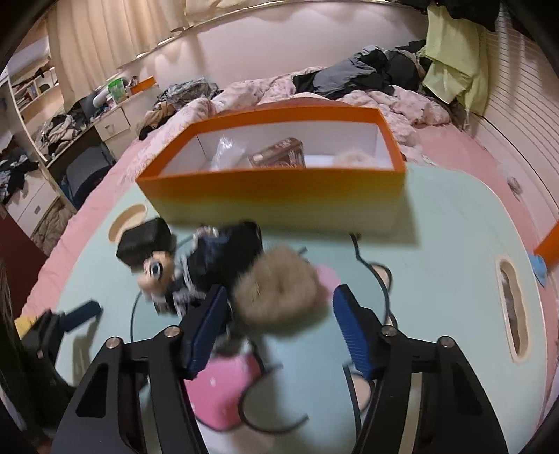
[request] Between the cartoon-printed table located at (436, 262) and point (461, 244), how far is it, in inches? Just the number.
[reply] 1.5
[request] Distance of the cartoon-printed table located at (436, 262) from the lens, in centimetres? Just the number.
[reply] 13.8
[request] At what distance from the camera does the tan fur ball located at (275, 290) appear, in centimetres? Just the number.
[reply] 12.0
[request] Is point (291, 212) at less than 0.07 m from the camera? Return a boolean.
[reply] false
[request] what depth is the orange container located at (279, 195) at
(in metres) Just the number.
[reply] 0.152
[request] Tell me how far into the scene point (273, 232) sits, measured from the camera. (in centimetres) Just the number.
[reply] 18.7
